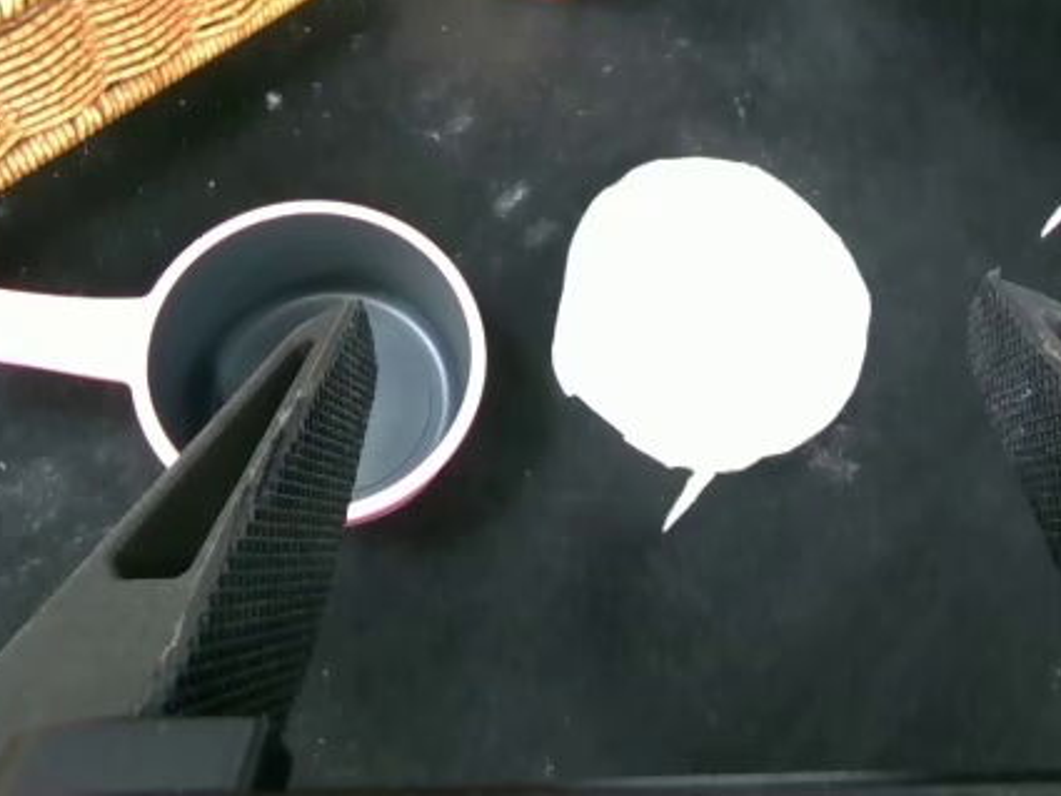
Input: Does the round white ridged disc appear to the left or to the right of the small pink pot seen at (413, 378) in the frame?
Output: right
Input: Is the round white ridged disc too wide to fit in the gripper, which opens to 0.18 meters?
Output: no
